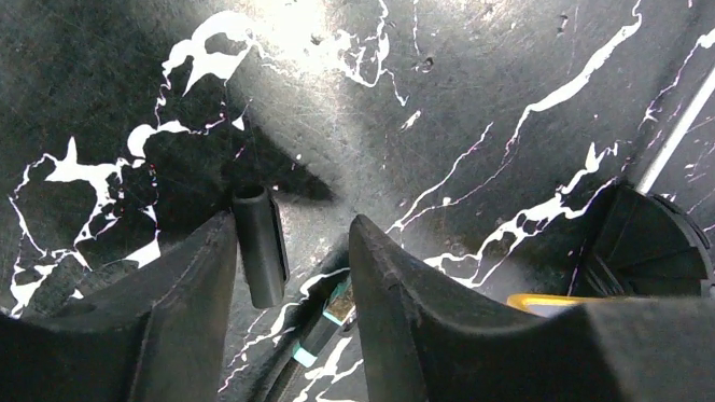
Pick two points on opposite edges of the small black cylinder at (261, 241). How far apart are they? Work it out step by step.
Actual span ~ 4.1 cm
Endpoints: (250, 185), (274, 306)
Span in pixels = sqrt((274 - 250)**2 + (306 - 185)**2) = 123 px
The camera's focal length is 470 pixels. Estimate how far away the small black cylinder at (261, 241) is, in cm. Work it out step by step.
Distance = focal length * actual span / span in pixels = 470 * 4.1 / 123 = 15.7 cm
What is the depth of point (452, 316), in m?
0.07
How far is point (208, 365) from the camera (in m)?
0.10
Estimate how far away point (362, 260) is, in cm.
11.6
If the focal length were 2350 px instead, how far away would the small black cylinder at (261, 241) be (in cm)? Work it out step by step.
Distance = focal length * actual span / span in pixels = 2350 * 4.1 / 123 = 78.3 cm
